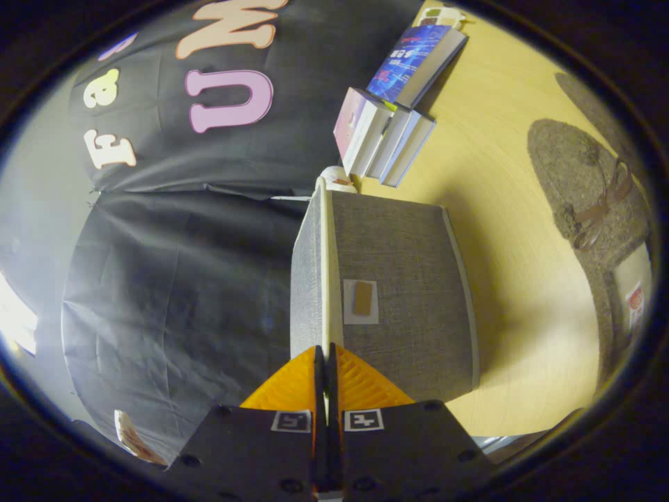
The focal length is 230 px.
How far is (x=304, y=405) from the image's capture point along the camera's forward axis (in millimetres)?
73

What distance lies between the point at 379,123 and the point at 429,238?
9.08 inches

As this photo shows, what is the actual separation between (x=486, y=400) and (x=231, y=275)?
80.9 centimetres

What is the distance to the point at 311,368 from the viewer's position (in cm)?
10.8

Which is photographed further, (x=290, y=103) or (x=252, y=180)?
(x=252, y=180)

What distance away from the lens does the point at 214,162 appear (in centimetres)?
79.8

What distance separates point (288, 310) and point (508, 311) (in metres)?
0.668

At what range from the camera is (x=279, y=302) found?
29.25 inches

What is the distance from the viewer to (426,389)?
0.158 meters

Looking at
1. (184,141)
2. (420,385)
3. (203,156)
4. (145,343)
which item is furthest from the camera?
(203,156)

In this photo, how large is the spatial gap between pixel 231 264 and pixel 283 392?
30.26 inches

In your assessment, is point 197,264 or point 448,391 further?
point 197,264

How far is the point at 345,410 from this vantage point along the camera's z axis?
0.070 meters

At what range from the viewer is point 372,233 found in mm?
212

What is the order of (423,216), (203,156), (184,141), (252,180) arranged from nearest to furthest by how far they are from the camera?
(423,216) < (184,141) < (203,156) < (252,180)

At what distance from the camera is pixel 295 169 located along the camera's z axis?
887mm

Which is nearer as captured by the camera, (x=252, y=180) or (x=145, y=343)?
(x=145, y=343)

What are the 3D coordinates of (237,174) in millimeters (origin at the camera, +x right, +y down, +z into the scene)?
(-415, -382, 875)

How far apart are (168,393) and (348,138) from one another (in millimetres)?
1037

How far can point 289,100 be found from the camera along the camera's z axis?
1.973 feet

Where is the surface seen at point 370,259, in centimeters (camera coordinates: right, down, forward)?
(3.1, 0.9, 19.8)

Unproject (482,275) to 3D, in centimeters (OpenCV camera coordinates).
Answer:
(17.3, 3.0, 22.6)

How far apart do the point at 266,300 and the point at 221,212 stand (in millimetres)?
470
